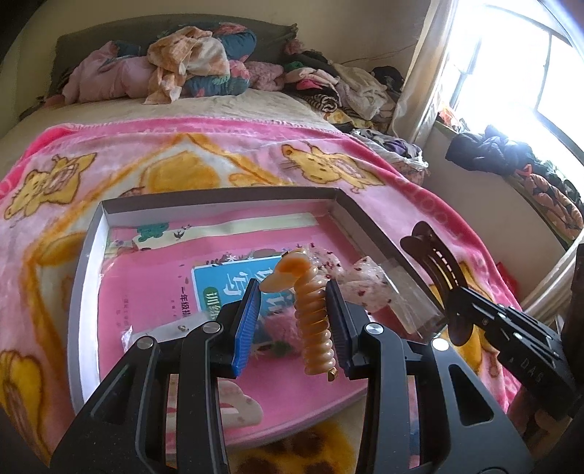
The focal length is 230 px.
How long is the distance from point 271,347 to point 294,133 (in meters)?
0.56

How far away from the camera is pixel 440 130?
4.495 feet

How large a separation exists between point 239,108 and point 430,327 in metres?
0.86

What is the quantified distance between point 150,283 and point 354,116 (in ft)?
5.48

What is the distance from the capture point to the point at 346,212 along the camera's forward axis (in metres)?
0.29

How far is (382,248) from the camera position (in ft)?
0.81

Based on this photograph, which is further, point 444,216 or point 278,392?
point 444,216

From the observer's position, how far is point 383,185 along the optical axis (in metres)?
0.46

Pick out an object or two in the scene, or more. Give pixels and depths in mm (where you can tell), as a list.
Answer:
- open box [84,277]
- orange spiral hair clip [314,321]: 106 mm

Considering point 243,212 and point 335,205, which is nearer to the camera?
point 243,212

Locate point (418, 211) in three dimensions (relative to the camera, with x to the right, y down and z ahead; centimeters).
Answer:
(25.9, -4.3, 40.9)

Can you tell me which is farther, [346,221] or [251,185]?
[251,185]

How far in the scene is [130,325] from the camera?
0.13 m

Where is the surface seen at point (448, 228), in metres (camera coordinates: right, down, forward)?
(0.327, -0.008, 0.387)

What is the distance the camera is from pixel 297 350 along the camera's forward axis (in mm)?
143

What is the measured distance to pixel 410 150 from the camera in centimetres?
126.6

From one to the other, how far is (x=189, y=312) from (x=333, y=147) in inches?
20.89

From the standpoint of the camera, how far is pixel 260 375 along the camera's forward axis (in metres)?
0.14
